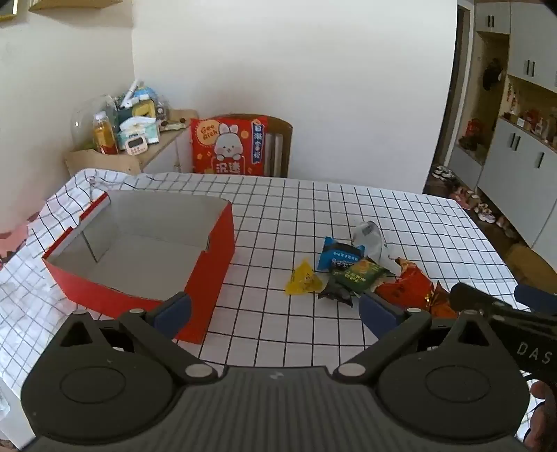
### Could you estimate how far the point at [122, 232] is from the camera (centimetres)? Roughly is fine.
Close to 49 cm.

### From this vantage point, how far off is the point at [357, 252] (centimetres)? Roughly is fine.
Depth: 43 cm.

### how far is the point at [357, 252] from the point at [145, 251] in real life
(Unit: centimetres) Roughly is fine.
~39 cm

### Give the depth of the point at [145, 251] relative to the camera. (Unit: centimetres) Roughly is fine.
The camera is 46 cm from the point at [145, 251].

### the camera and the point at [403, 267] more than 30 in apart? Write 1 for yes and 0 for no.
0

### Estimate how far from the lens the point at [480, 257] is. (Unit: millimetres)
469 mm, roughly.

